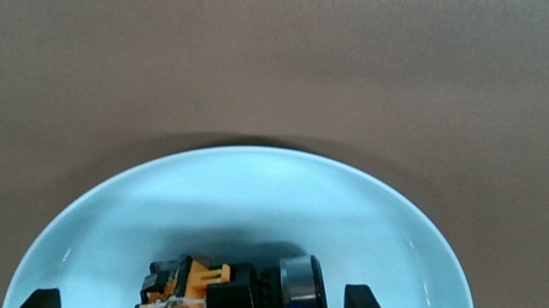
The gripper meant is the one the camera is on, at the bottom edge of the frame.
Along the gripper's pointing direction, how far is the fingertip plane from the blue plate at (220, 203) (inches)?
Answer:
0.9 inches
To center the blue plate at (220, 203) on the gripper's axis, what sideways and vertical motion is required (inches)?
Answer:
right 0.2 inches; up 1.0 inches
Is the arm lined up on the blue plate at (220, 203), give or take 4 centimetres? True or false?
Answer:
true
